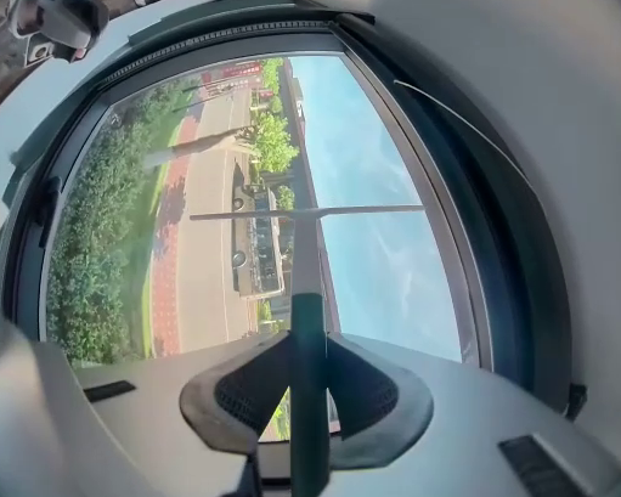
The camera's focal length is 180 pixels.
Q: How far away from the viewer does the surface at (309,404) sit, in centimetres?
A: 8.3
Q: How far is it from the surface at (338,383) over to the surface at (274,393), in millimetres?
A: 35
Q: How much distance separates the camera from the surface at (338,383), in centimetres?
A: 8.7
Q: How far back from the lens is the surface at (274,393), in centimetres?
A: 8.3
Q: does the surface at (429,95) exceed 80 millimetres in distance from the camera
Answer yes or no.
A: yes
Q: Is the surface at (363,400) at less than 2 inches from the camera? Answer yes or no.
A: no
